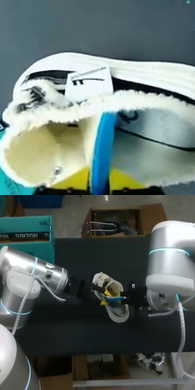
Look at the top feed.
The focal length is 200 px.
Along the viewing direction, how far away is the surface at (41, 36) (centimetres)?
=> It's roughly 25.1 cm from the lens.
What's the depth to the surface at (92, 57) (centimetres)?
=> Maybe 20.3 cm.
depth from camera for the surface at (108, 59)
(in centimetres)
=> 19.1 cm or so.
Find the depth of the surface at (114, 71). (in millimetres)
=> Looks like 174 mm.
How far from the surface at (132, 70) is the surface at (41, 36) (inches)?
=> Roughly 5.8 in.
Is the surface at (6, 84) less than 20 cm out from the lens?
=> nope
